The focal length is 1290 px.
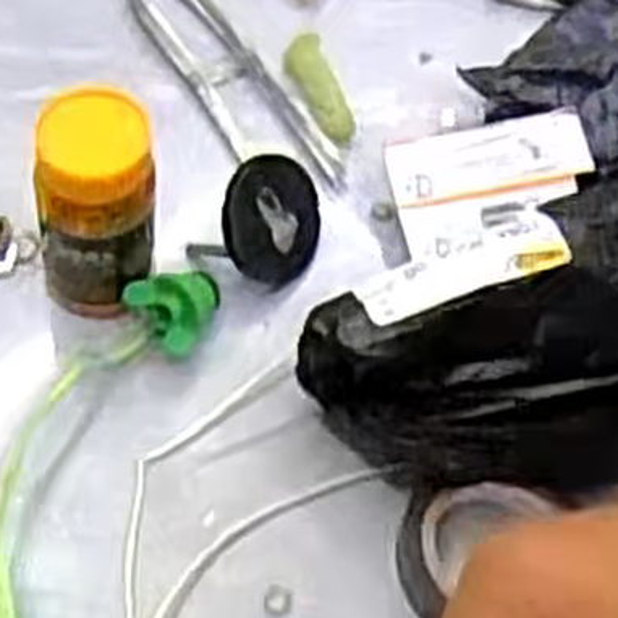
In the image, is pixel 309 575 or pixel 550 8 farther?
pixel 550 8

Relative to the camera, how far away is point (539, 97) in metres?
0.56

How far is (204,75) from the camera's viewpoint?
1.895 feet

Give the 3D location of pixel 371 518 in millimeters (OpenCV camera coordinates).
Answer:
(22, 74, 474)

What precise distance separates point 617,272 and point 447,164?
95 mm

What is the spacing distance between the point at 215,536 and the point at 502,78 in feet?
0.77

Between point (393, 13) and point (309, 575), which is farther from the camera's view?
point (393, 13)

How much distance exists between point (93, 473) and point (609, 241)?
20.5 centimetres

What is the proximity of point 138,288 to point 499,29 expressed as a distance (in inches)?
9.21

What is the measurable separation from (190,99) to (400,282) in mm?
164

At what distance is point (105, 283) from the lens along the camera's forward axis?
0.48 metres

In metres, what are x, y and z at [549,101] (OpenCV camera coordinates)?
(0.102, -0.089, 0.555)

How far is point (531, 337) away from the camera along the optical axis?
18.43 inches

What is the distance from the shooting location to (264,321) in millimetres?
508

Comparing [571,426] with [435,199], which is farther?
[435,199]

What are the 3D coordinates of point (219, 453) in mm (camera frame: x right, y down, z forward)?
(-34, 53, 485)

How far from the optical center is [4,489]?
0.46 metres

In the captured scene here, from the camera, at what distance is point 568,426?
46.7 centimetres

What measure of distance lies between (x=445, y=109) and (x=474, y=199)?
6.7 centimetres

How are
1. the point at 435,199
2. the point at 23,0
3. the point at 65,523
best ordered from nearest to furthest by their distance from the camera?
the point at 65,523 < the point at 435,199 < the point at 23,0

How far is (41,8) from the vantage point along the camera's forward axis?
592mm

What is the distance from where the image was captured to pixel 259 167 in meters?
0.52

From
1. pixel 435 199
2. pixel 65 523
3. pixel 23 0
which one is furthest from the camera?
pixel 23 0
